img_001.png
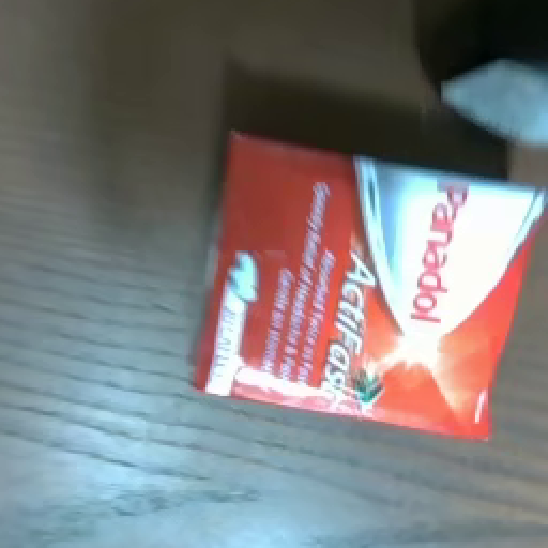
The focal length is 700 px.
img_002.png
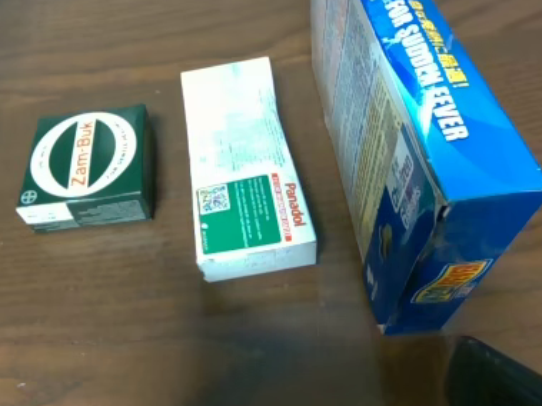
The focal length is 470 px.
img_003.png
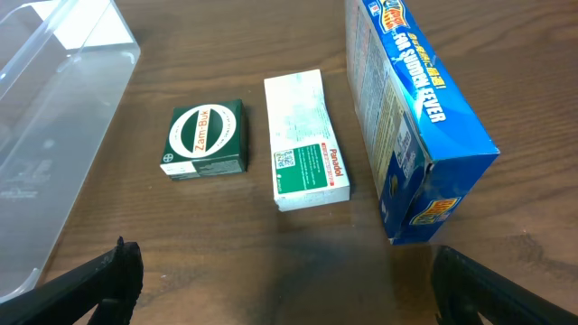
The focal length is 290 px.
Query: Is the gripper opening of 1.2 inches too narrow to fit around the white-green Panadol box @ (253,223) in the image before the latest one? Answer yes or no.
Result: Yes
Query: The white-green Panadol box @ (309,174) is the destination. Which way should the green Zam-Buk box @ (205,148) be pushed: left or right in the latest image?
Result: right
